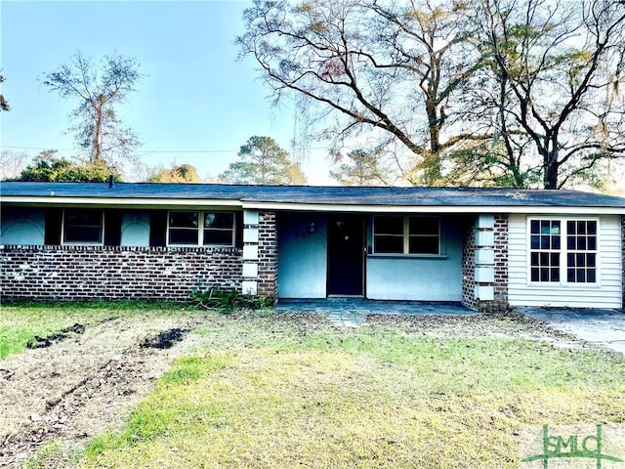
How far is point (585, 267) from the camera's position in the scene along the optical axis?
8.16 metres

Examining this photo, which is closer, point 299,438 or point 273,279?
point 299,438

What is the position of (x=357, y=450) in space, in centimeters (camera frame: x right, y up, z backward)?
(31, -147, -259)

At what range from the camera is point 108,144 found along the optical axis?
2372cm

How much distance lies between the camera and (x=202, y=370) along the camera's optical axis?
411 cm

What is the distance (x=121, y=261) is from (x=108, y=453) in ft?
22.7

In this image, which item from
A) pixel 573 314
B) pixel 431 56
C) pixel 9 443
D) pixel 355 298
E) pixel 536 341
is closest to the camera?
pixel 9 443

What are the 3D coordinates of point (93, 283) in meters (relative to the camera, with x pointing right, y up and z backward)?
(-4.99, -1.12, -8.66)

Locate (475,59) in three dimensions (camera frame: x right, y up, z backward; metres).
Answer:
(7.60, 8.20, -17.80)

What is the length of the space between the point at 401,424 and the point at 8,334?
584 centimetres

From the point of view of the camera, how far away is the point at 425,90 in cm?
1928

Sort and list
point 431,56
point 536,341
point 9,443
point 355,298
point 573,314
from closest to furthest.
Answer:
point 9,443
point 536,341
point 573,314
point 355,298
point 431,56

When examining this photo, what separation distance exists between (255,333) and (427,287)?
510cm

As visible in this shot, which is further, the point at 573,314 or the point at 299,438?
the point at 573,314

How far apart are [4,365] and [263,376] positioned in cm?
298

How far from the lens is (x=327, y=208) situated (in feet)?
26.4

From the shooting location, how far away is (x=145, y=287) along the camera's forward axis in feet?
28.5

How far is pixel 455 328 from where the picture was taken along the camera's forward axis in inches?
254

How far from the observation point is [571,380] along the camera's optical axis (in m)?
3.98

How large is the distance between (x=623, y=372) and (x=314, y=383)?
3455mm

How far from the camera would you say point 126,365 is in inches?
171

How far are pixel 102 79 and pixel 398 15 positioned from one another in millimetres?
18360

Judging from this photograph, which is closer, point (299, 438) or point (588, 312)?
point (299, 438)
